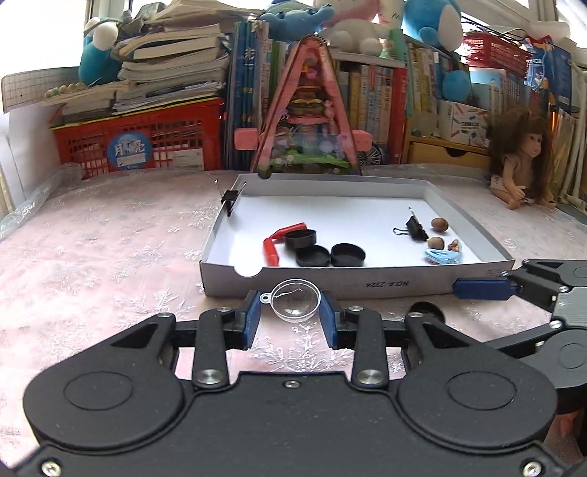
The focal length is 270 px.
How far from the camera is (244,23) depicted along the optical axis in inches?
14.98

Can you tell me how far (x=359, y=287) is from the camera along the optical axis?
21.1 cm

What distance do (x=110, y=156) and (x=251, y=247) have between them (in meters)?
0.408

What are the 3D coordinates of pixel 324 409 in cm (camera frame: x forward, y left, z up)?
(5.0, -0.7, -3.8)

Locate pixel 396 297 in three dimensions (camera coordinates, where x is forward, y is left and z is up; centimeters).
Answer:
(22.2, -9.1, -5.8)

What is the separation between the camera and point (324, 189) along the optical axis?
408 mm

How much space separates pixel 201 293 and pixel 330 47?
0.507 metres

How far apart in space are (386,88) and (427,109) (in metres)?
0.136

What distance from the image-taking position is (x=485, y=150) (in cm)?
52.7

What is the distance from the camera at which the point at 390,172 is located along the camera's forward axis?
50.9 cm

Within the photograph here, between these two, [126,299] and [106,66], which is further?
[106,66]

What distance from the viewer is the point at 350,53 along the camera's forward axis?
1.488ft

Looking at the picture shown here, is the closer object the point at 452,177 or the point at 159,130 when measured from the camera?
the point at 159,130

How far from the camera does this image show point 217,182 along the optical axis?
17.38 inches

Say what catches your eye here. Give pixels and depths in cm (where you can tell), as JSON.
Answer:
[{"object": "clear plastic half-sphere", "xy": [295, 299]}, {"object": "blue hair clip", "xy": [440, 256], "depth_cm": 25.8}, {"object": "doll", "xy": [521, 173], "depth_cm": 45.1}, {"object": "white cardboard tray", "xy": [330, 284]}, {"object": "pink triangular model house", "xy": [308, 121], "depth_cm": 40.2}, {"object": "red crate", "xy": [139, 147], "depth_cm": 45.6}]

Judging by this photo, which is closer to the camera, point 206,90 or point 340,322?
point 340,322

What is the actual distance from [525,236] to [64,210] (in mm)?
770

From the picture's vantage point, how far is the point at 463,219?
1.024 ft
